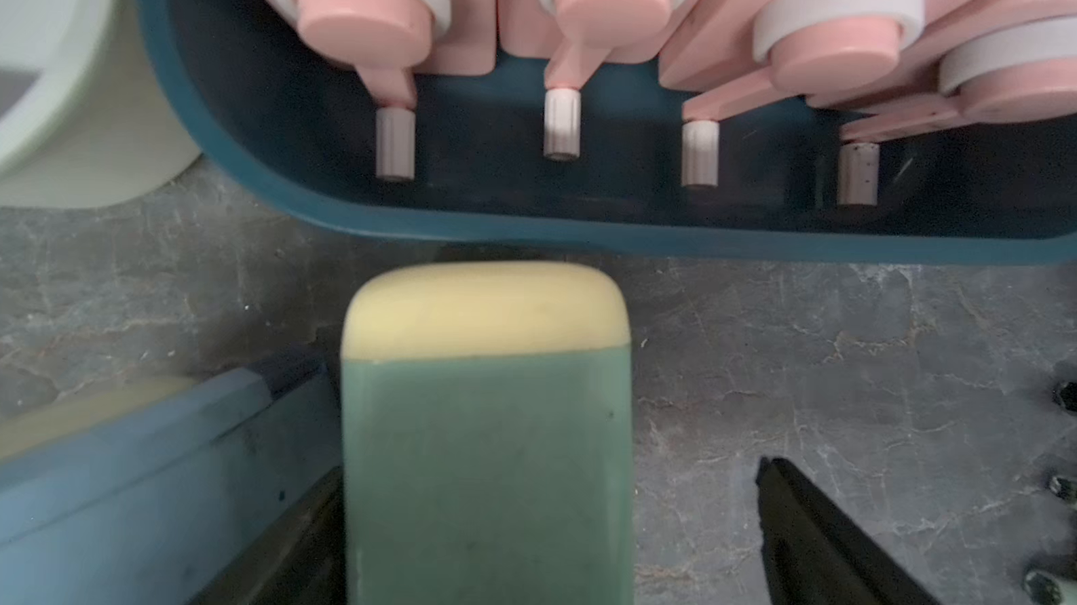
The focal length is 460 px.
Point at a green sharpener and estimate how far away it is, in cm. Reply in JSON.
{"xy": [487, 460], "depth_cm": 7.8}
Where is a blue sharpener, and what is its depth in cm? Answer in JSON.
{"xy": [93, 495], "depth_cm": 7.0}
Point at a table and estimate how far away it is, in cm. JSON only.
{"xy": [833, 340], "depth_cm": 17.1}
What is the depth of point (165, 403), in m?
0.083
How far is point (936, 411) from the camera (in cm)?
17.5
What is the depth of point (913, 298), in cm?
17.6
